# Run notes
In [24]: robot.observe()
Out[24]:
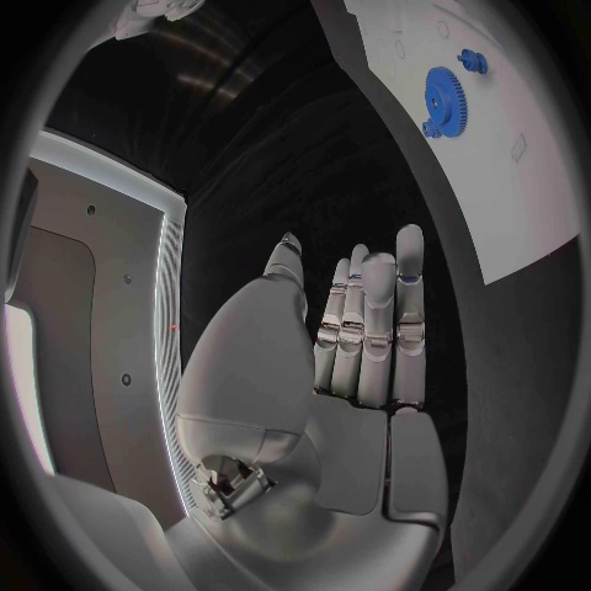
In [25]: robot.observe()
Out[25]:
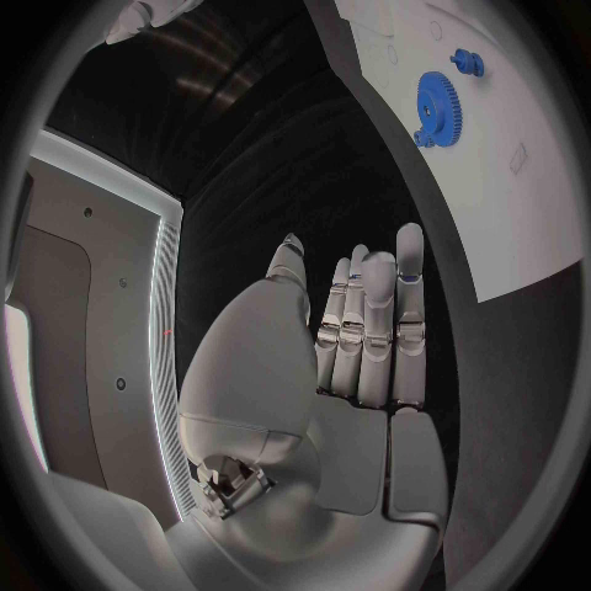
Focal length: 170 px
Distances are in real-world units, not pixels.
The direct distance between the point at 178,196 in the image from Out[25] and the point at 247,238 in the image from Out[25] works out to 121.9 centimeters.
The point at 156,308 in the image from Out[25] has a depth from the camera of 101.7 centimeters.
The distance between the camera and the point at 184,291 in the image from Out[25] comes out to 101.7 centimeters.
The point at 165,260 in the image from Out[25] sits 111.0 centimeters from the camera.
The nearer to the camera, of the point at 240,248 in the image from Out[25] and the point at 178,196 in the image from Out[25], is the point at 240,248 in the image from Out[25].
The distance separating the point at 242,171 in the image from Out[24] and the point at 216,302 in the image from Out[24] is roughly 56.1 centimeters.
